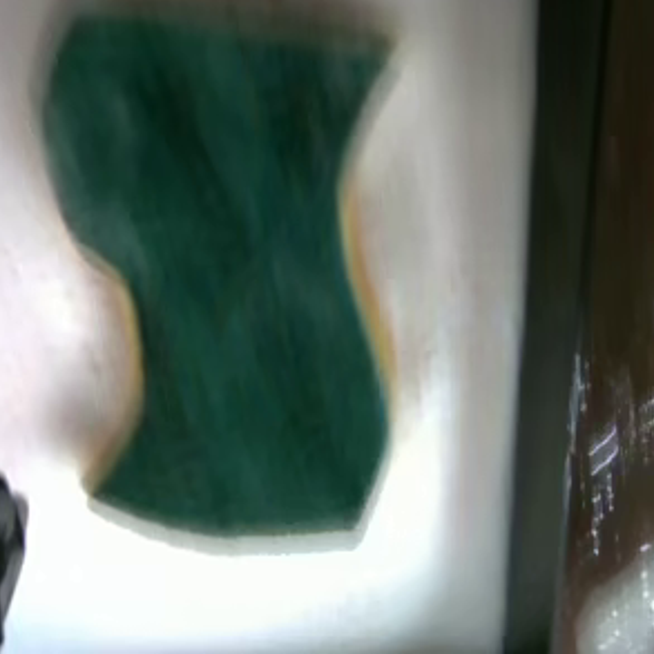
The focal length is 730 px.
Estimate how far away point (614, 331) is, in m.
0.20
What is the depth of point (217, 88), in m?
0.14
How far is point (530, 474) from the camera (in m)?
0.19
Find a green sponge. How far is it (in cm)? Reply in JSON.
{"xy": [204, 110], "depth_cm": 13.9}
